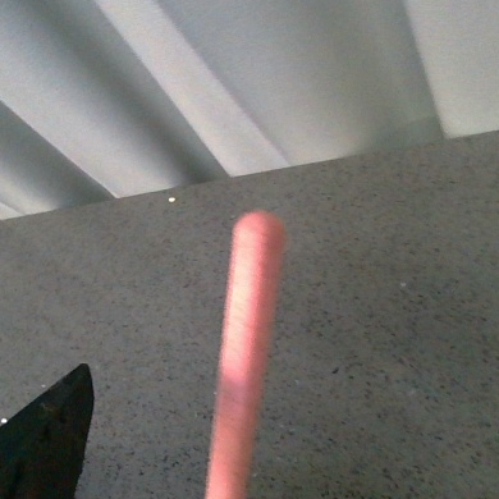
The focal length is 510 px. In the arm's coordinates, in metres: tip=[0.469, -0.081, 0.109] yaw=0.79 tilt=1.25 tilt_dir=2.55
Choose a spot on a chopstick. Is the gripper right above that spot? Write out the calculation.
Chopstick: at (243, 375)
Where the gripper would land: (286, 379)
Error right in the image ≈ -0.007 m
Error up in the image ≈ 0.000 m
Image right, in the arm's axes = (cos(yaw), sin(yaw)) = (cos(0.79), sin(0.79)) = (0.704, 0.710)
Image up, in the arm's axes = (-sin(yaw), cos(yaw)) = (-0.710, 0.704)
Move = error right × image right + error up × image up = -0.007 × (0.704, 0.710) + 0.000 × (-0.710, 0.704) = (-0.005, -0.005) m
New position = tip + move = (0.469, -0.081) + (-0.005, -0.005) = (0.464, -0.086) m
Distance to move = √((-0.005)² + (-0.005)²) = 0.007 m
Lined up (within 0.02 m)? 0.007 < 0.02, so yes
